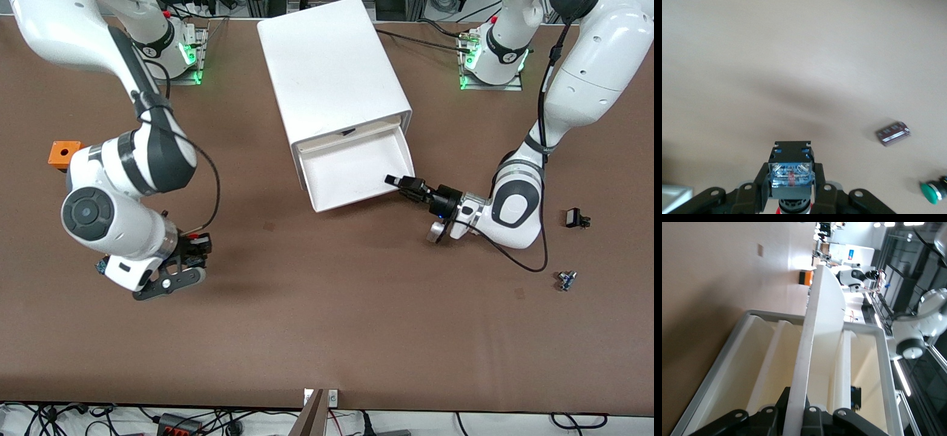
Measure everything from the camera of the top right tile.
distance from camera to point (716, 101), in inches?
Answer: Its depth is about 14.5 inches.
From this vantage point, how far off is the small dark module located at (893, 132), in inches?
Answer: The camera is 12.9 inches from the small dark module located at (893, 132).
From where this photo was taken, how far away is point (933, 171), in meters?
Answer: The depth is 0.356 meters.
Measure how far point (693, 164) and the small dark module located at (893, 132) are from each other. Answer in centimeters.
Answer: That's roughly 42.7 centimeters.
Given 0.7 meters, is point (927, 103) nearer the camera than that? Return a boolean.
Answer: True
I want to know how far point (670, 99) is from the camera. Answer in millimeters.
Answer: 375 millimeters from the camera.
